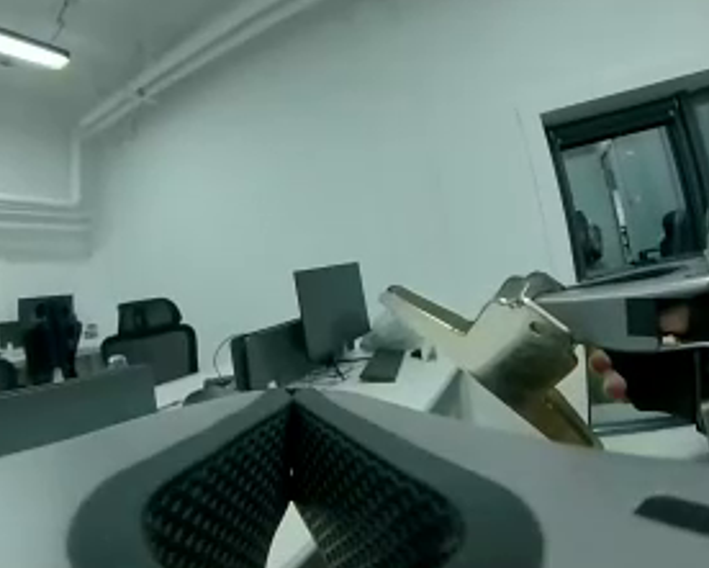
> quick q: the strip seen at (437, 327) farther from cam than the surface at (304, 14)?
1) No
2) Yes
1) No
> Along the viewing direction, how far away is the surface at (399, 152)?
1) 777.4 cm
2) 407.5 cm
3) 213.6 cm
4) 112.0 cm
3) 213.6 cm
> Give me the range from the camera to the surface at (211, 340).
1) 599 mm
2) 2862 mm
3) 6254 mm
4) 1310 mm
2) 2862 mm
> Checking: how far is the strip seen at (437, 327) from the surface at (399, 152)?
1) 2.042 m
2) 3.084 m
1) 2.042 m
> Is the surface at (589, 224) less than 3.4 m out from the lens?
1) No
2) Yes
2) Yes
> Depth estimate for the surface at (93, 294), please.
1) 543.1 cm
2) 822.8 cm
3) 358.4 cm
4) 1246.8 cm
3) 358.4 cm
